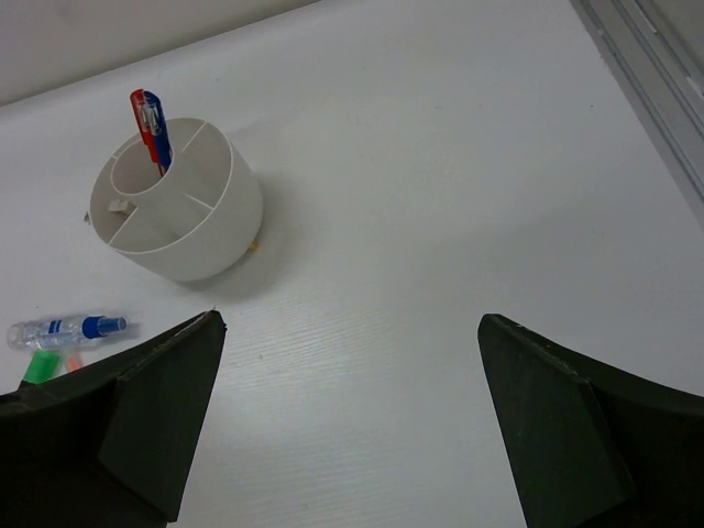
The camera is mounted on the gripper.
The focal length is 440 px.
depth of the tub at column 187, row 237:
0.361 m.
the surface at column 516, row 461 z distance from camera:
0.115 m.
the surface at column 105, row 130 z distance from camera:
0.588 m.
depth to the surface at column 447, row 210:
0.419 m.
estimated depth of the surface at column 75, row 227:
0.528 m.
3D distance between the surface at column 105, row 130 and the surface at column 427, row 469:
0.580 m.
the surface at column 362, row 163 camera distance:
0.464 m.
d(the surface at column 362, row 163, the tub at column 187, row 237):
0.200 m.
